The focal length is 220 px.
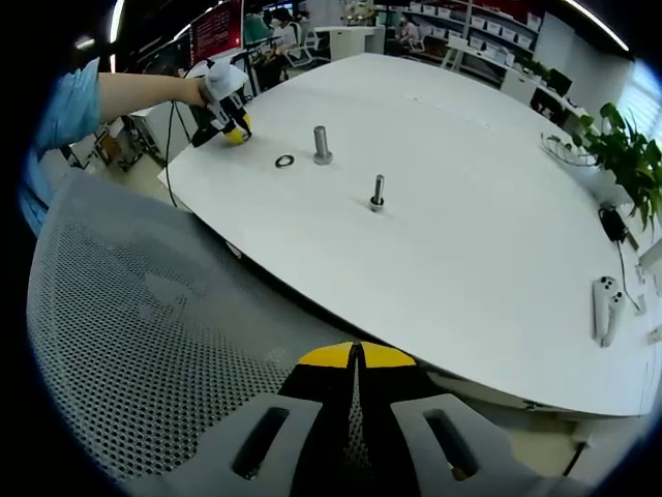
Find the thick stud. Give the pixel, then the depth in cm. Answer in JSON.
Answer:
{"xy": [322, 145], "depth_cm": 33.4}

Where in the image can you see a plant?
(621, 155)

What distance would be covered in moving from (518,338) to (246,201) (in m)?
0.461

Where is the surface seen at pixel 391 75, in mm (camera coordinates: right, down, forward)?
(170, -650, 626)

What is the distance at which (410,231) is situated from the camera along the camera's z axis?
0.292 m

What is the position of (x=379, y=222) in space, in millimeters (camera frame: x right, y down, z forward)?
(45, -35, 301)

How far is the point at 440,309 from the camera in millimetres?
237

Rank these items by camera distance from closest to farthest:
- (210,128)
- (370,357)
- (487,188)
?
(370,357) → (487,188) → (210,128)

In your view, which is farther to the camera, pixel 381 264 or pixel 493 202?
pixel 493 202

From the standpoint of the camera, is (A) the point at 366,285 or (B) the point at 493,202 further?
(B) the point at 493,202

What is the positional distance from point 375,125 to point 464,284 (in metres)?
0.369

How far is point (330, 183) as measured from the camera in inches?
13.33

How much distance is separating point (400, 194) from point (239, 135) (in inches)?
14.37

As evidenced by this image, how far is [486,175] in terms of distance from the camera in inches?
13.76

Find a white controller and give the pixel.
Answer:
(606,300)

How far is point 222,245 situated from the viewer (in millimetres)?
306

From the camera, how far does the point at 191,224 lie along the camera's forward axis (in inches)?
12.25

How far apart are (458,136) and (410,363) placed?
50.7 centimetres

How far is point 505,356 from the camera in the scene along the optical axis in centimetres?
19.8

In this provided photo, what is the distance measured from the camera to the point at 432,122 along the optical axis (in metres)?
0.438
